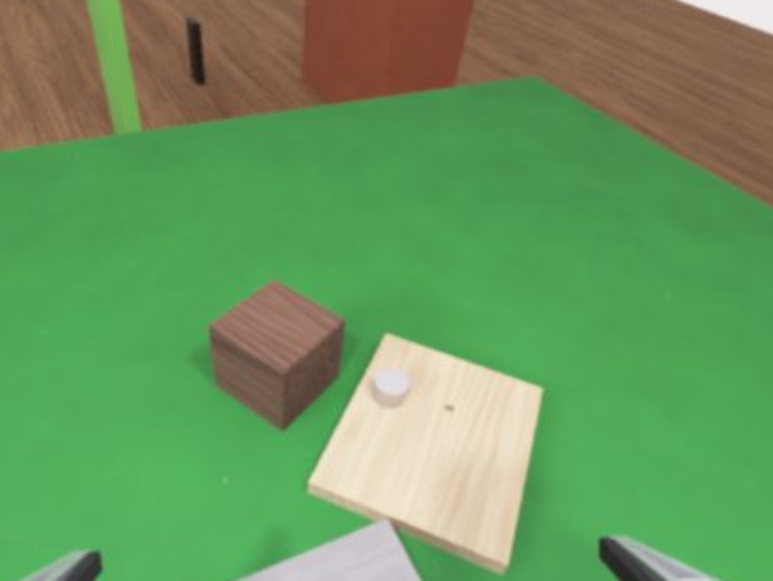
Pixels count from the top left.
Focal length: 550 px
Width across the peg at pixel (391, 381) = 2 centimetres
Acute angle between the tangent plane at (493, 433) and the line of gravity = 90 degrees
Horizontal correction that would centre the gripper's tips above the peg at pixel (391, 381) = 15 centimetres
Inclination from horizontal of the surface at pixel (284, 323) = 0 degrees
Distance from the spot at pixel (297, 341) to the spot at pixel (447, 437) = 9 centimetres
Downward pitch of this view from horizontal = 40 degrees
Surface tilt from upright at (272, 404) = 0 degrees
